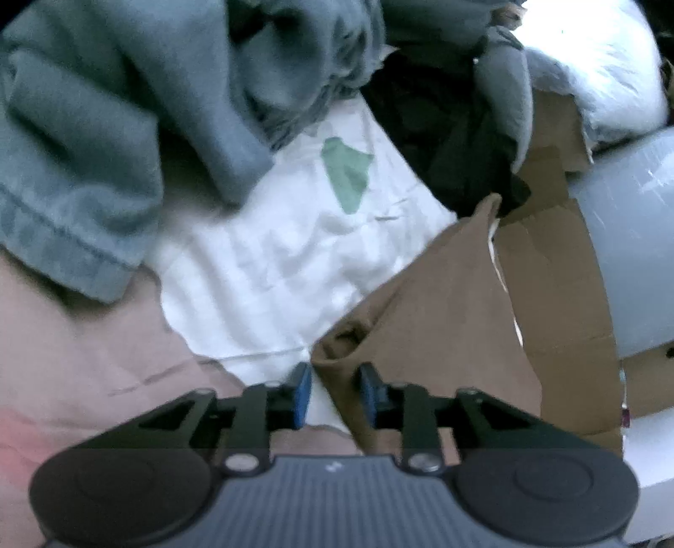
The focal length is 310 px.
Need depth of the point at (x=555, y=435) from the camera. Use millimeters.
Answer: The point at (x=555, y=435) sits about 54mm away.
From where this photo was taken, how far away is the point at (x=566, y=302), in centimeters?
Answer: Approximately 53.8cm.
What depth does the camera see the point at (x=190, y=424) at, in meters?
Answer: Depth: 0.067m.
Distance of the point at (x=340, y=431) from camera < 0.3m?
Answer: Yes.
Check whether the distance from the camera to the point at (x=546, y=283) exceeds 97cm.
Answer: No.
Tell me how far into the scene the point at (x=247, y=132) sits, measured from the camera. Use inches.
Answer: 4.6in from the camera.
